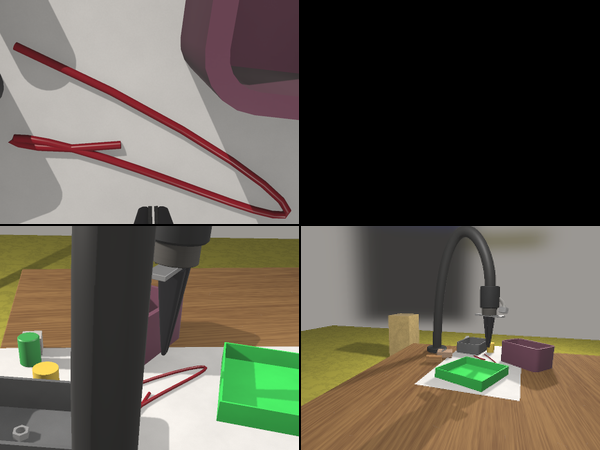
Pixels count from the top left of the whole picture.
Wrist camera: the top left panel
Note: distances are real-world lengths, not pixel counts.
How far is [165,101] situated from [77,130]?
0.185 ft

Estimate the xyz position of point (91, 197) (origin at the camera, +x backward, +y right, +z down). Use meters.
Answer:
(-0.207, -0.038, 0.056)

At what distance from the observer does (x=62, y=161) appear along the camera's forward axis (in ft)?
0.656

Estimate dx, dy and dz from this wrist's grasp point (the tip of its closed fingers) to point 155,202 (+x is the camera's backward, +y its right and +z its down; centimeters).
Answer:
(-6.5, 0.2, 1.5)

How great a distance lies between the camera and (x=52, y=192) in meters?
0.206

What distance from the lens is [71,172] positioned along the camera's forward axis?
202 millimetres

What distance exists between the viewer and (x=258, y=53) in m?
0.180

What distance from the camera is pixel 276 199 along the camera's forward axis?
0.202 metres

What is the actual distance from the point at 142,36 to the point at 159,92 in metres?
0.034

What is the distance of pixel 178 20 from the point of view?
6.99 inches

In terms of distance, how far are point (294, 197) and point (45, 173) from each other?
0.531 ft

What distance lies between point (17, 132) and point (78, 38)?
70 millimetres

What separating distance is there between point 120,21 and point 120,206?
0.117 metres

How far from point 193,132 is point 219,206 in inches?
2.17

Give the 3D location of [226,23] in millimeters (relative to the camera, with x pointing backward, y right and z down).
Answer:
(-100, 24, -28)

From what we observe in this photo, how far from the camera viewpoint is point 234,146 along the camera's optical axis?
0.649 ft

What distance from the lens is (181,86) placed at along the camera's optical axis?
188 millimetres

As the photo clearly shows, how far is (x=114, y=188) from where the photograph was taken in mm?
205

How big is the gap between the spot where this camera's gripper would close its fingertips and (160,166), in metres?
0.059

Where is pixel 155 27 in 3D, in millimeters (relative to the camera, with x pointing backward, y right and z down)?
(-178, 3, -47)
